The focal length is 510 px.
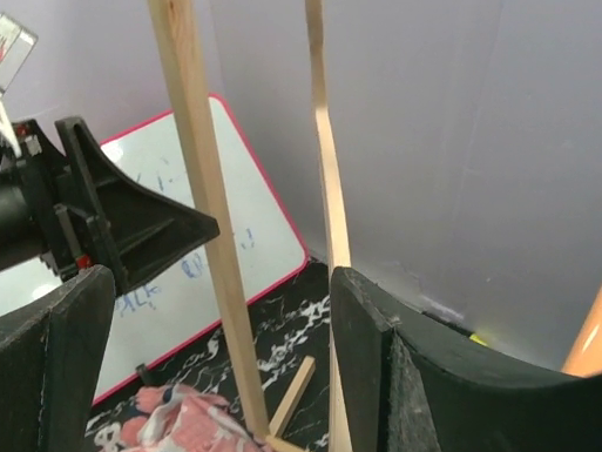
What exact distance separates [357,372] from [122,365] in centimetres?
60.5

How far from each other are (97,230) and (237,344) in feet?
0.69

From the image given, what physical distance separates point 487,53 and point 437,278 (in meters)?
0.32

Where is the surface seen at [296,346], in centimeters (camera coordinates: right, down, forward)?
(-0.8, 16.8, 71.6)

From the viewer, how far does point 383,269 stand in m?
0.80

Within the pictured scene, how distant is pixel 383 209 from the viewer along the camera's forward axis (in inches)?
29.19

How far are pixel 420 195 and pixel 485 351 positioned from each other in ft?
2.02

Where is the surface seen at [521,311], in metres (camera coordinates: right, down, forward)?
(0.274, 0.107, 0.670)

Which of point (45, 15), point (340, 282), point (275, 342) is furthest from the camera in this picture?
point (275, 342)

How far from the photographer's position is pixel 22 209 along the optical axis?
26.7cm

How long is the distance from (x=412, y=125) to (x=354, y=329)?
55.5cm

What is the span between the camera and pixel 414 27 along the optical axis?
569 mm

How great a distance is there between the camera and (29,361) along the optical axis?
0.279ft

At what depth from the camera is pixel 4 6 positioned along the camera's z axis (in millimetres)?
540

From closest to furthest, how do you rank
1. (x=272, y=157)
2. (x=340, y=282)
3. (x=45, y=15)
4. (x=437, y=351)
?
(x=437, y=351) < (x=340, y=282) < (x=45, y=15) < (x=272, y=157)

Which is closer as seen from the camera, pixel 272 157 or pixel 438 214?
pixel 438 214

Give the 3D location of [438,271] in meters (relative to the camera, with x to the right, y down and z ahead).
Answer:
(0.188, 0.063, 0.731)

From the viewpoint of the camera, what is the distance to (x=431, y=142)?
63.3 cm

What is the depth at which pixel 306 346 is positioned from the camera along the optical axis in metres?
0.72

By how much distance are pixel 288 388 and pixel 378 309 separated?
0.59 m

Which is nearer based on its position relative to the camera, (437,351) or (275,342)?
(437,351)

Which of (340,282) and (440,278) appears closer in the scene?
(340,282)

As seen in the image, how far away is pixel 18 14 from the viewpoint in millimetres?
554
